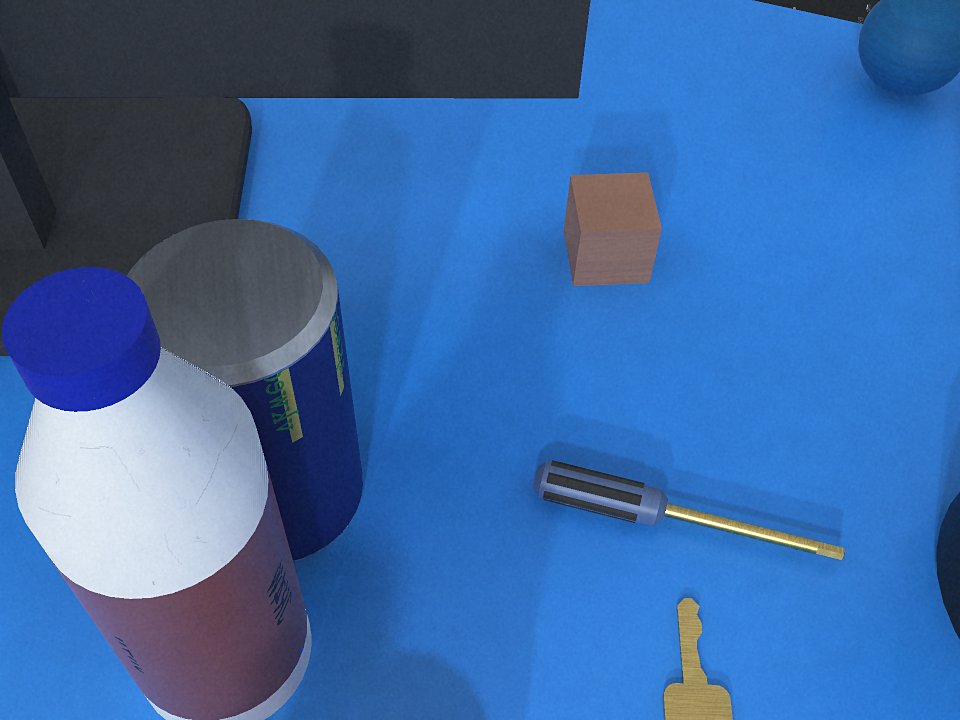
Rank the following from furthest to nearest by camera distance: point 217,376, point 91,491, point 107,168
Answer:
point 107,168, point 217,376, point 91,491

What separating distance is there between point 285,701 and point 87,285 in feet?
0.615

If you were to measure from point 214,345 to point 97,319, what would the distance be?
0.248ft

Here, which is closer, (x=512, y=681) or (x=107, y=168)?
(x=512, y=681)

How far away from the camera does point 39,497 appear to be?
0.801 feet

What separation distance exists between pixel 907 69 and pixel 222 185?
351mm

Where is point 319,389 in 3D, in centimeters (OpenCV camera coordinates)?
(-4.9, 0.9, 31.8)

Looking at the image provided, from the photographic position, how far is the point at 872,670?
368 millimetres

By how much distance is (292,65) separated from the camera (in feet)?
1.386

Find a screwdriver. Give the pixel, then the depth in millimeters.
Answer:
[649, 505], 390 millimeters

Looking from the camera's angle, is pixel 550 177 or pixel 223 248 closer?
pixel 223 248

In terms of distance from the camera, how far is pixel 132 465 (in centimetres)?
23.5

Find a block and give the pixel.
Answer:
(611, 229)

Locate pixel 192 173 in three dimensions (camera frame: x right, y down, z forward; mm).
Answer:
(-139, -90, 499)

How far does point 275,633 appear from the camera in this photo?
318mm

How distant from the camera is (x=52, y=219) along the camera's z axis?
47.7 centimetres

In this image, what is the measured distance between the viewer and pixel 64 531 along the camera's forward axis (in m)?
0.244

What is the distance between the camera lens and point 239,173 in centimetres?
50.1

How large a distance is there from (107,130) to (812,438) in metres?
0.367
